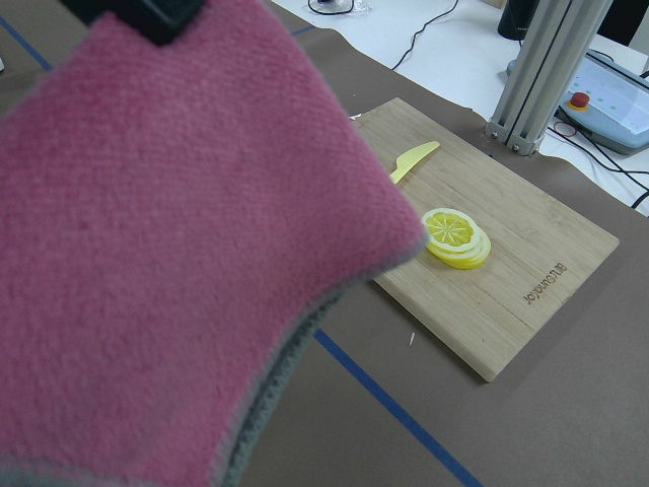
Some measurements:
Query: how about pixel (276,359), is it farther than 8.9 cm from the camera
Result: yes
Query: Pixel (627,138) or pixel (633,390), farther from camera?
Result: pixel (627,138)
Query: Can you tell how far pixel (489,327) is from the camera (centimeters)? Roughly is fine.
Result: 42 cm
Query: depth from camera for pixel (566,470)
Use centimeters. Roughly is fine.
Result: 36 cm
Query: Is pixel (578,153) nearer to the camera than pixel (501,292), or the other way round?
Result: pixel (501,292)
